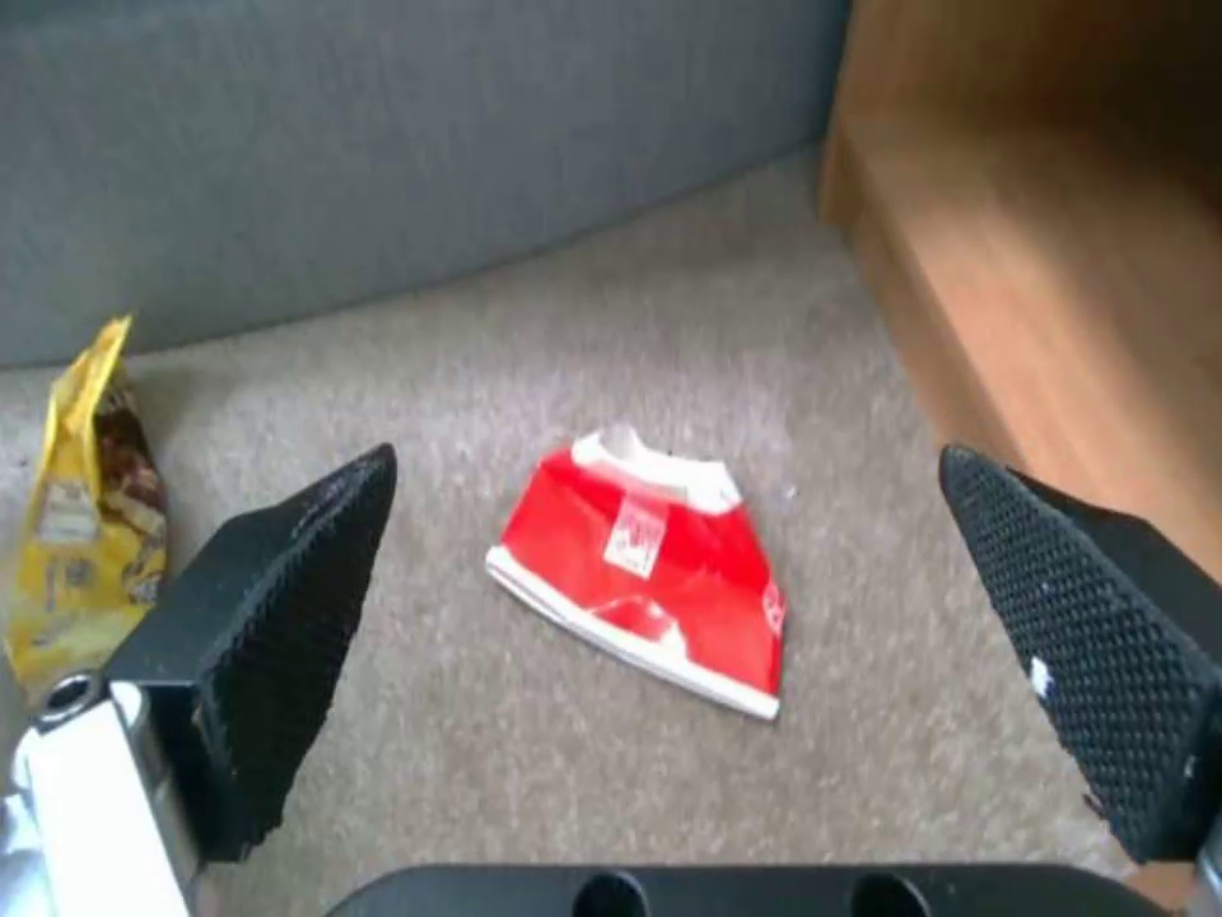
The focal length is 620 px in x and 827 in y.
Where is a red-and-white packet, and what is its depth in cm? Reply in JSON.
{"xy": [630, 545], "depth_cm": 34.4}
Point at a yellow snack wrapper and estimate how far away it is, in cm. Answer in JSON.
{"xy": [91, 552], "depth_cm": 36.1}
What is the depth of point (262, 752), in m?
0.077
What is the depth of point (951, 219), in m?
0.400
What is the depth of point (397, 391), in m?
0.433
